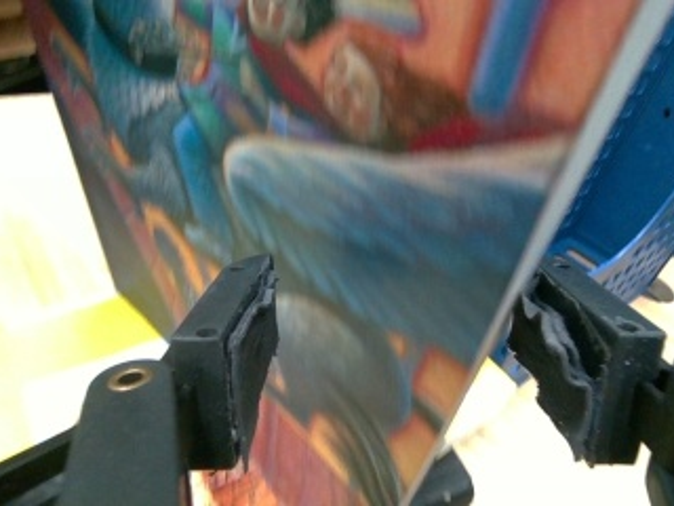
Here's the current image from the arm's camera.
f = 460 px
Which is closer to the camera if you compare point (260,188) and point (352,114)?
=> The nearer one is point (352,114).
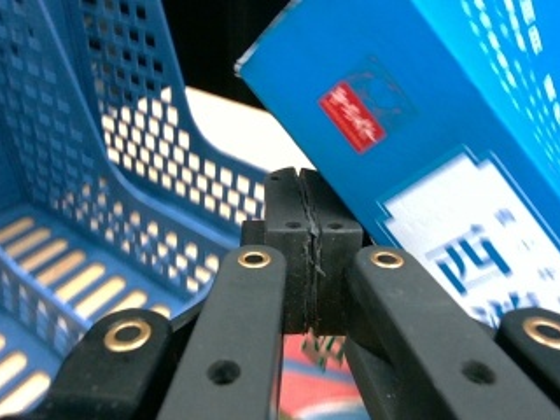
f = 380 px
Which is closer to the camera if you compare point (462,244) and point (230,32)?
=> The nearer one is point (462,244).
